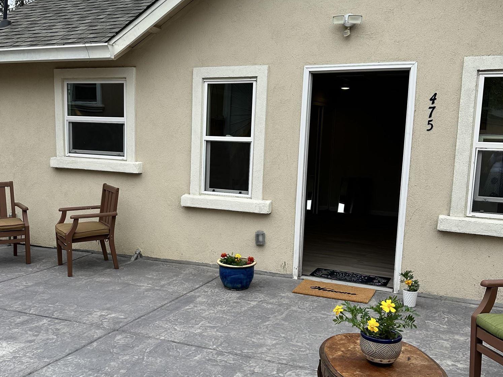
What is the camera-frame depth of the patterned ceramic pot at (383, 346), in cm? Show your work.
Opposite edges: (360, 347), (401, 347)
Real size parallel to the image plane: about 20.4 cm
Size in the image = 401 - 360 = 41 px
Focal length: about 530 px
Depth = focal length * real size / size in the image = 530 * 20.4 / 41 = 263.7 cm
